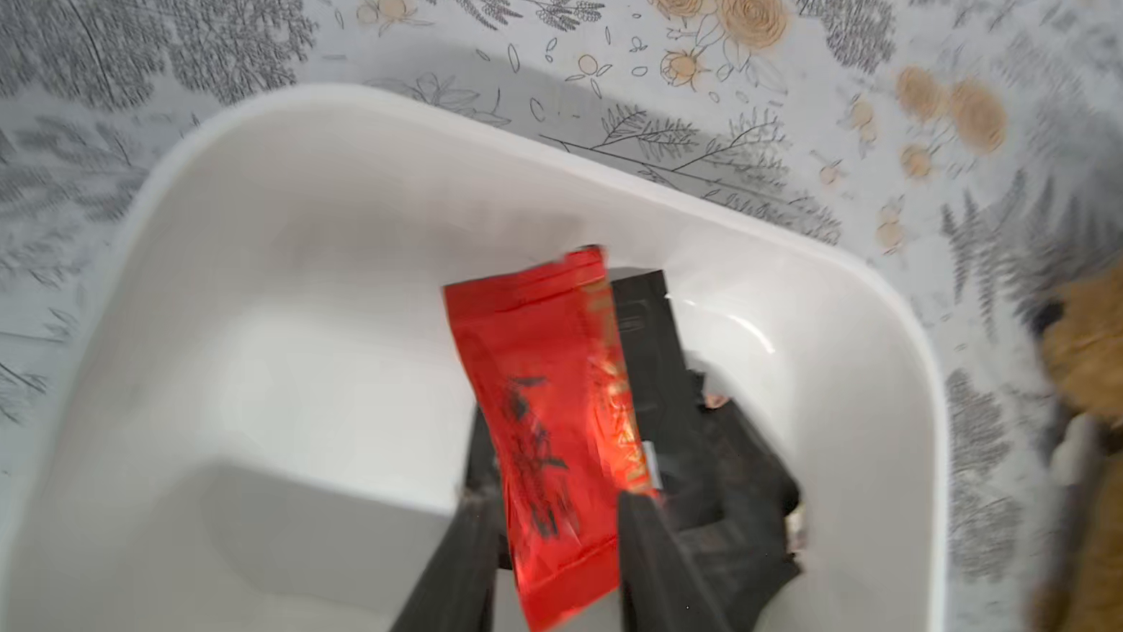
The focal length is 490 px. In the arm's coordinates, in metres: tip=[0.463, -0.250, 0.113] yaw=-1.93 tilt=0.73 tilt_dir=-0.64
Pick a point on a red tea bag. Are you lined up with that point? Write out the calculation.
Red tea bag: at (545, 406)
Where the gripper would land, going straight down: (502, 461)
Gap right in the image ≈ 0.014 m
Gap up in the image ≈ 0.015 m
Image right, in the arm's axes = (cos(yaw), sin(yaw)) = (cos(-1.93), sin(-1.93)) = (-0.352, -0.936)
Image up, in the arm's axes = (-sin(yaw), cos(yaw)) = (0.936, -0.352)
Move = gap right * image right + gap up * image up = 0.014 * (-0.352, -0.936) + 0.015 * (0.936, -0.352) = (0.009, -0.018) m
Target = tip + move = (0.463, -0.250) + (0.009, -0.018) = (0.472, -0.268) m
Length of the move = sqrt(0.009^2 + (-0.018)^2) = 0.02012 m
Lined up (within 0.02 m)? 0.02012 >= 0.02, so no
